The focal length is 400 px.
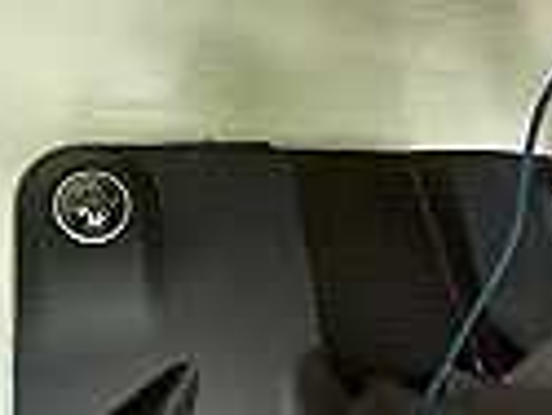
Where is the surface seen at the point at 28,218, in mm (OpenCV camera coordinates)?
(-175, 8, 273)

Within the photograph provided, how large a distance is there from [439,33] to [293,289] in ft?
2.62

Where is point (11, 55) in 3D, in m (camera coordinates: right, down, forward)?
(-0.379, -0.219, 0.551)

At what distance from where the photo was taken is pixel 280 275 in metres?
0.34

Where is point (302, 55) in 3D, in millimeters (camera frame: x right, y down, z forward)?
(48, -284, 750)

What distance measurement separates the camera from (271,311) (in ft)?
1.08

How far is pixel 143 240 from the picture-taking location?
0.31 metres

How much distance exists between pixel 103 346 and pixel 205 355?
0.244 ft

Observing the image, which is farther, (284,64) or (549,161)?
(284,64)

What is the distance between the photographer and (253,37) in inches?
28.12

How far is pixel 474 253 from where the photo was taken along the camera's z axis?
43.6 centimetres

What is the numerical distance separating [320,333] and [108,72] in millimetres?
503

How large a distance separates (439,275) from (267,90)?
429mm

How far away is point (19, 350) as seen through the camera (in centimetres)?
26.2

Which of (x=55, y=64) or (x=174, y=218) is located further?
(x=55, y=64)

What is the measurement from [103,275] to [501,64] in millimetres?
1012

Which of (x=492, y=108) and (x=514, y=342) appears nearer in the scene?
(x=514, y=342)

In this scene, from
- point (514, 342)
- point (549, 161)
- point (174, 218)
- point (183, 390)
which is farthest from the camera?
point (549, 161)

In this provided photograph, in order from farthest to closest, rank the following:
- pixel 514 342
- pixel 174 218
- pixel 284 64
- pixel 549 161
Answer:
pixel 284 64
pixel 549 161
pixel 514 342
pixel 174 218

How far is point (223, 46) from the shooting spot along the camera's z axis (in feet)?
2.25

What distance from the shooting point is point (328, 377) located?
1.065 feet

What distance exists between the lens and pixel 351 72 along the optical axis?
31.11 inches

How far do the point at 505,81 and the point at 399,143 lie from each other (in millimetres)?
364
